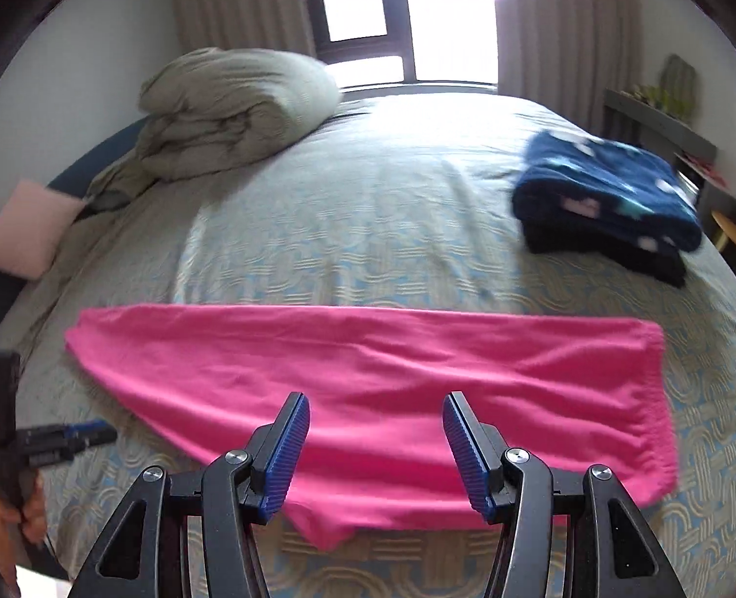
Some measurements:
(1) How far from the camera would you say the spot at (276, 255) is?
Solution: 38.6 centimetres
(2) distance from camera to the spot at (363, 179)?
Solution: 50.8 centimetres
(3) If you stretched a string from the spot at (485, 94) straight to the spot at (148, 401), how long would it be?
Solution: 157.2 centimetres
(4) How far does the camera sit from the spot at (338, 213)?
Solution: 43.3 centimetres
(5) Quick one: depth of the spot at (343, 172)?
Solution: 54.6 centimetres
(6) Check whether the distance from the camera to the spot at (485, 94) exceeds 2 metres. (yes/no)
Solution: No
